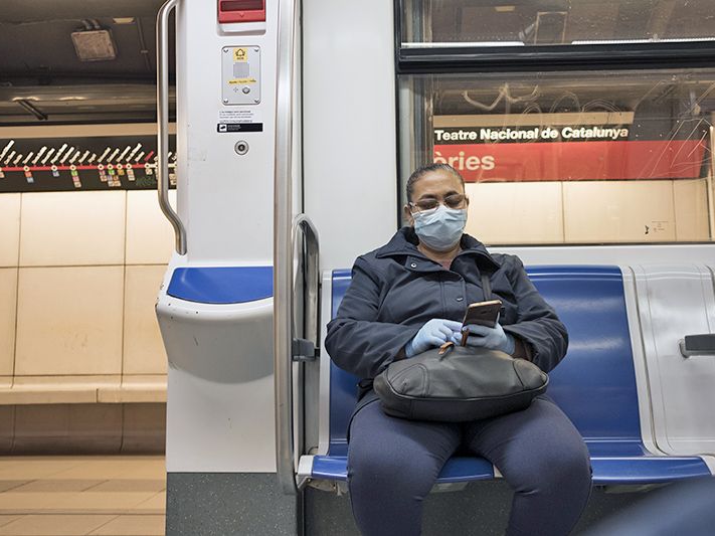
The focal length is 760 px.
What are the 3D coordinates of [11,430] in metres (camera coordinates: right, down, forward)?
(-3.14, 1.48, 6.84)

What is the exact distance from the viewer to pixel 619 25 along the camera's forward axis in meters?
3.12

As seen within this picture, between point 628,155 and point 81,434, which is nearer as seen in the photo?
point 628,155

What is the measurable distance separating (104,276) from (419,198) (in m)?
5.32

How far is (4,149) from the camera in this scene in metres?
7.17

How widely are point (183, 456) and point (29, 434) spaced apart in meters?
4.87

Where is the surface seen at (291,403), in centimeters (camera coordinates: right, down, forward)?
(-18, 36, 202)

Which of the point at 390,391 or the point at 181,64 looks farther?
the point at 181,64

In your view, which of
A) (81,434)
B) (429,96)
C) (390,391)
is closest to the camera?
(390,391)

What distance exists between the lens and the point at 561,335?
7.23 feet

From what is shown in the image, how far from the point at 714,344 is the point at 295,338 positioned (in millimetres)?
1298

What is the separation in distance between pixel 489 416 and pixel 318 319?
0.90 meters

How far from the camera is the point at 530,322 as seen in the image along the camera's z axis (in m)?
2.19

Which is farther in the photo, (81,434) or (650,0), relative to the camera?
(81,434)

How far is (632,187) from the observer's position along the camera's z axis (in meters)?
3.16

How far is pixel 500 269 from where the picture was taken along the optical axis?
243 centimetres

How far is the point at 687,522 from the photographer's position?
1.80 feet

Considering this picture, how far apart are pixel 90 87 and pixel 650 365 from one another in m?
5.56

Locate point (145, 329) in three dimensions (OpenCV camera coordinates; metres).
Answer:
(-1.97, 0.57, 7.01)

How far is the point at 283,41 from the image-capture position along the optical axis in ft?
6.83

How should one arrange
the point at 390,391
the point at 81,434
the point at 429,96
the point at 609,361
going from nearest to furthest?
the point at 390,391 < the point at 609,361 < the point at 429,96 < the point at 81,434

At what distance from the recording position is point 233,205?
2.79 meters

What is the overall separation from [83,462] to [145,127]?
3.10 meters
